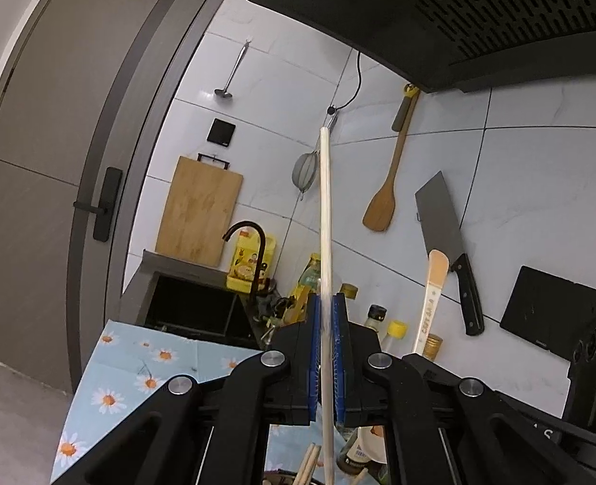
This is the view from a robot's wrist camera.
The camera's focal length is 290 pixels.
<question>depth from camera for pixel 325,214
A. 0.092 meters
B. 0.137 meters
C. 0.205 meters
D. 0.061 meters</question>
<answer>B.</answer>
<question>Of the two, the single white chopstick at 325,244 and pixel 242,49, which one is farther back?
A. pixel 242,49
B. the single white chopstick at 325,244</question>
<answer>A.</answer>
<question>how far past pixel 430,314 is pixel 479,79, depth-wise
A. 0.210 meters
B. 0.123 meters</question>
<answer>A.</answer>
<question>what is distance of pixel 373,312 to the camera
A. 0.504 meters
B. 0.232 meters
C. 2.380 meters
D. 1.095 meters</question>
<answer>A.</answer>
